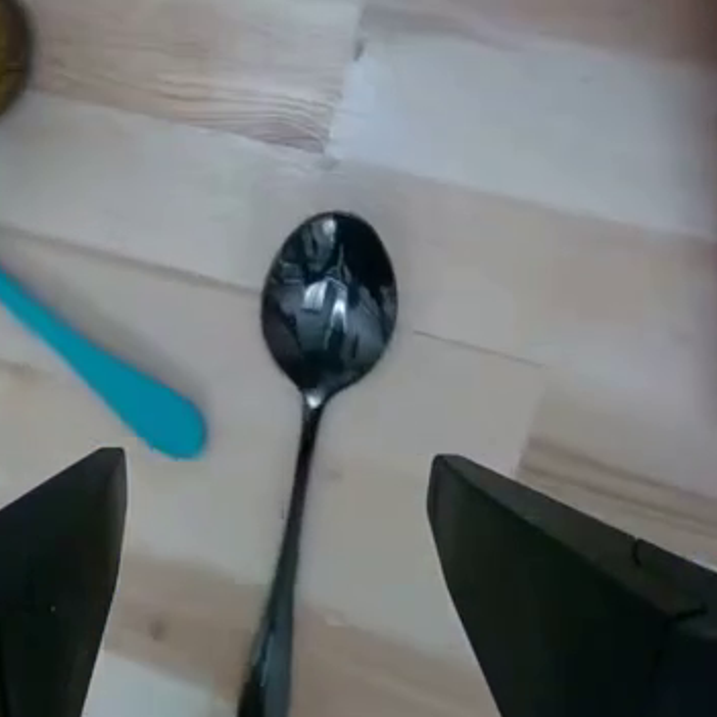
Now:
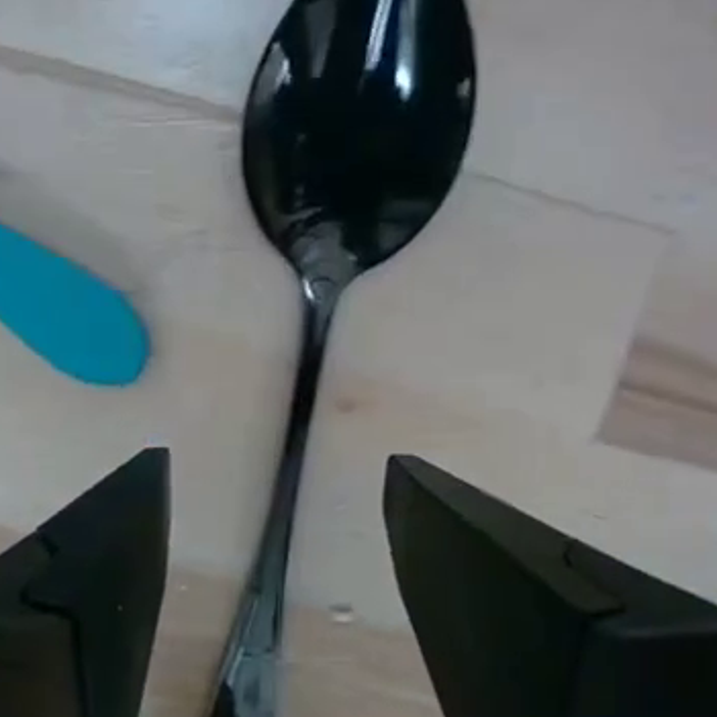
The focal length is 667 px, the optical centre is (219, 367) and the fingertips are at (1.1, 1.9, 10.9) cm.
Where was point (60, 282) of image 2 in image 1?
[153, 394]
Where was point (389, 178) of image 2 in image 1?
[348, 337]
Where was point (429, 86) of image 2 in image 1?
[364, 289]
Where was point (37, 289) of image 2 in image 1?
[139, 398]
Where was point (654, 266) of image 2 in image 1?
[539, 389]
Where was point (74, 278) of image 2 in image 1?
[161, 392]
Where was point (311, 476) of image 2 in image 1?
[310, 520]
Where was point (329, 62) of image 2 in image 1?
[306, 275]
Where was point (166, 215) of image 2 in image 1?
[217, 354]
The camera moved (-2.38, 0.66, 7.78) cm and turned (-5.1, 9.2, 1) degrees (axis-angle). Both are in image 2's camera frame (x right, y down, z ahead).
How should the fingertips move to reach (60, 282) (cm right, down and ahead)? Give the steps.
Same point in image 1: (153, 394)
Lens distortion: small
With the camera's turn undone = (153, 394) rotated by (5.1, -9.2, -1) degrees = (42, 337)
Parallax in y = 337 - 282 = 55 px
Pixels from centre = 337 - 367 = -30 px
Depth = (focal length · move down - pixels from centre · move ahead) / parallax = (667 · 0.66 - (-30) · 7.78) / 55 = (440.22 - (-233.4)) / 55 = 673.62 / 55 = 12.2 cm
Right of the camera = (x - centre x) · depth / focal length = (60 - 219) · 12.2 / 667 = -2.9 cm
Down from the camera = (y - centre y) · depth / focal length = (282 - 367) · 12.2 / 667 = -1.6 cm
Offset = (right, down, depth) - fingertips = (-2.9, -1.6, 12.2) - (1.1, 1.9, 10.9) = (-4.0, -3.5, 1.3) cm
Would closing now pinch that exact spot? no
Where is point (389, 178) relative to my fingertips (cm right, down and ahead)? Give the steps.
Same point in image 1: (348, 337)
Lens distortion: small
With the camera's turn undone = (348, 337) rotated by (5.1, -9.2, -1) degrees = (239, 277)
Parallax in x = 239 - 389 = -150 px
Pixels from centre = 239 - 219 = 20 px
Depth = (focal length · move right - pixels from centre · move ahead) / parallax = (667 · (-2.38) - 20 · 7.78) / (-150) = (-1587.46 - 155.6) / (-150) = -1743.06 / (-150) = 11.6 cm
Right of the camera = (x - centre x) · depth / focal length = (389 - 219) · 11.6 / 667 = 3.0 cm
Down from the camera = (y - centre y) · depth / focal length = (178 - 367) · 11.6 / 667 = -3.3 cm
Offset = (right, down, depth) - fingertips = (3.0, -3.3, 11.6) - (1.1, 1.9, 10.9) = (1.9, -5.2, 0.7) cm
Would closing now pinch that exact spot? no
